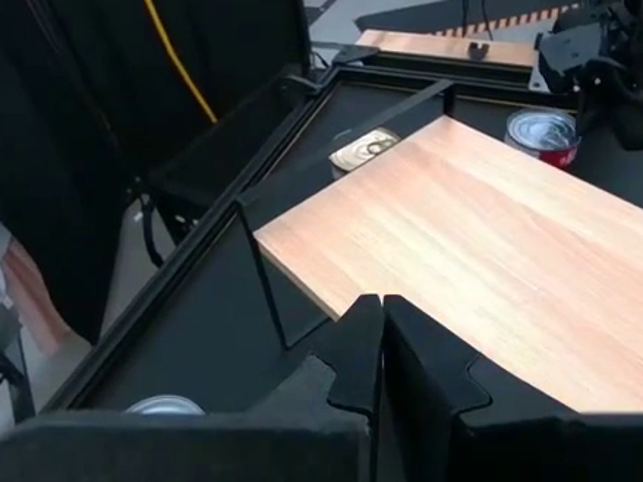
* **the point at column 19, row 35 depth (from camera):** 1369 millimetres
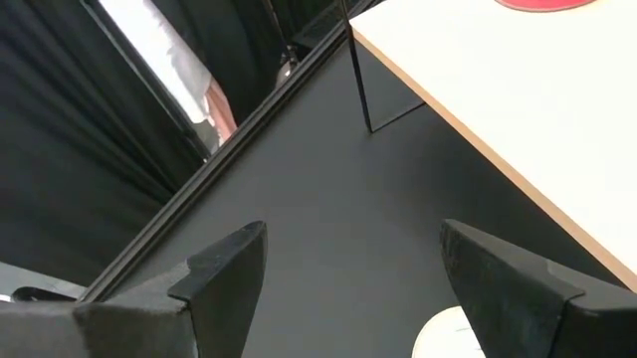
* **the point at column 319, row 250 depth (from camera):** 336 millimetres
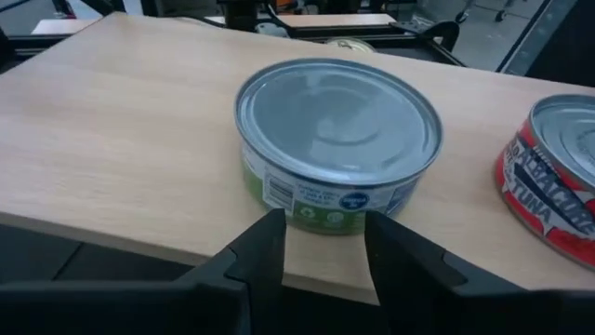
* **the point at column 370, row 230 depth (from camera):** 97 millimetres
